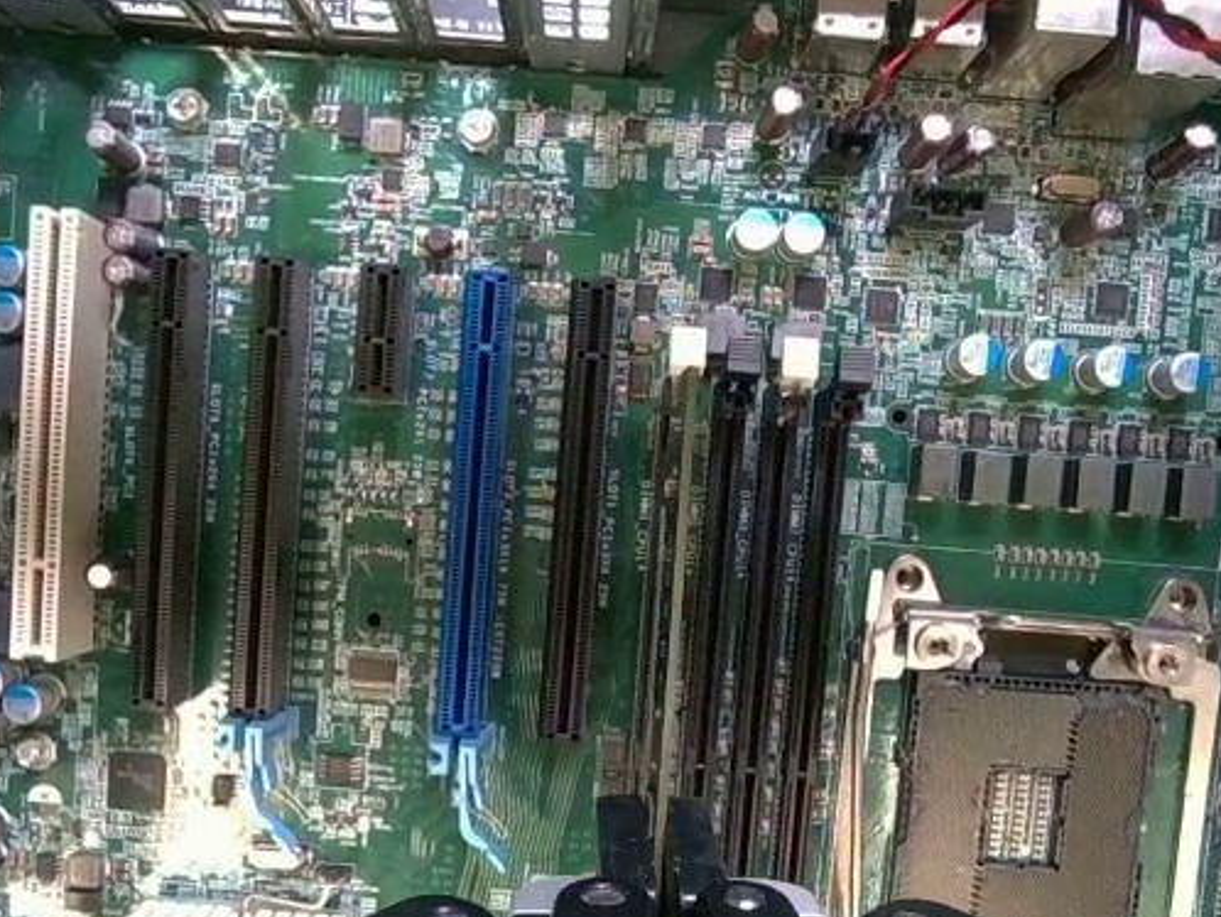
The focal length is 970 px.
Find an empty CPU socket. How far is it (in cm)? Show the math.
Pixel: (1018, 790)
Edges: (865, 733), (1204, 772)
Size in pixels = √((1204 − 865)² + (772 − 733)²) = 341 px
Physical size ≈ 7.0 cm
Distance from the camera = focal length × physical size ÷ size in pixels = 970 × 7.0 ÷ 341 = 19.9 cm
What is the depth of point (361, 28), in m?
0.184
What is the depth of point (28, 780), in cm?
19.7
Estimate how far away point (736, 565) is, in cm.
19.3
